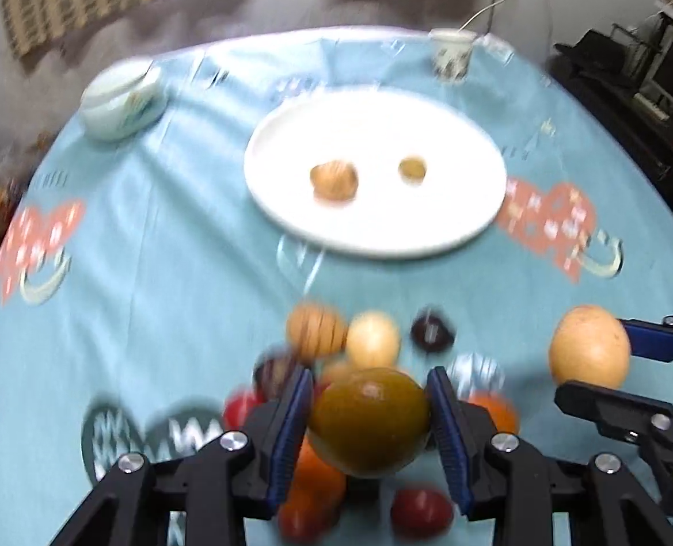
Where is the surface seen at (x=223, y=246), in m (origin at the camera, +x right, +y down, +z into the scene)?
(-0.097, -0.023, 0.294)

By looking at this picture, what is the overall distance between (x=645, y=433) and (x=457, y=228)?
0.234 metres

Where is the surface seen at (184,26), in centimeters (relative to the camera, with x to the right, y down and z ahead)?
(-49.9, -77.7, 84.1)

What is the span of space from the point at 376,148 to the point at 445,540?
0.364 m

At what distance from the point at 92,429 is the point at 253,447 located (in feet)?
0.732

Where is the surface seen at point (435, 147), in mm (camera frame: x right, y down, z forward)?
(109, -143, 370)

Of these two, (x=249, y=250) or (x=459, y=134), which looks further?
(x=459, y=134)

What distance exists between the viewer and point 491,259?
290 mm

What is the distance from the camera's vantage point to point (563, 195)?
340 millimetres

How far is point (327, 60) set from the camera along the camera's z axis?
50.4 centimetres

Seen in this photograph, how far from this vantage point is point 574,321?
0.125 m

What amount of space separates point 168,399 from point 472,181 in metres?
0.339

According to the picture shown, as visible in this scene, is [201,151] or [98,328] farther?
[201,151]

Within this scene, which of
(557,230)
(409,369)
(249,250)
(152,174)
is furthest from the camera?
(152,174)

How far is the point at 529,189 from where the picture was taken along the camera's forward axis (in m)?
0.343

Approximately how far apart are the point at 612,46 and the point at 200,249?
4.567 ft

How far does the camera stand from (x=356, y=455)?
0.099 meters

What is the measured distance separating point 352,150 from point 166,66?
45.9cm

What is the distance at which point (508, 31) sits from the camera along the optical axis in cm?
95.8

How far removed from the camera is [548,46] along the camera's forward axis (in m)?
0.994

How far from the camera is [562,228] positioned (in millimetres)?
315

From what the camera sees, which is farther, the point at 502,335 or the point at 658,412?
the point at 502,335

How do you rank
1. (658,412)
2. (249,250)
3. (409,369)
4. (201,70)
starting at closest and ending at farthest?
(658,412)
(409,369)
(249,250)
(201,70)
